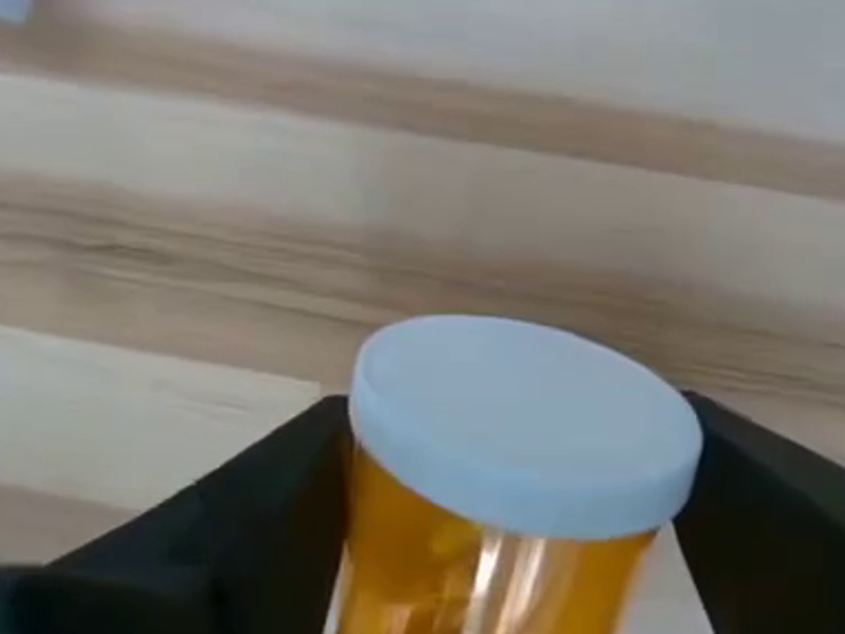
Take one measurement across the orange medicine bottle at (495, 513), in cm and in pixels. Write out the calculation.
Physical size ≈ 3.6 cm
Endpoints: (352, 503), (660, 525)
Apparent size = √((660 - 352)² + (525 - 503)²) = 309 px
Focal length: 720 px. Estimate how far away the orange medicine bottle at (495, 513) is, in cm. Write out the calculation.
Distance from the camera = focal length · physical size / apparent size = 720 · 3.6 / 309 = 8.4 cm
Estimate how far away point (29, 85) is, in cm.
11.7
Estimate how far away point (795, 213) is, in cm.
10.9
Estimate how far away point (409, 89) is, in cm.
11.1
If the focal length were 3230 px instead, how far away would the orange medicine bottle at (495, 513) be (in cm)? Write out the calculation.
Distance from the camera = focal length · physical size / apparent size = 3230 · 3.6 / 309 = 37.6 cm
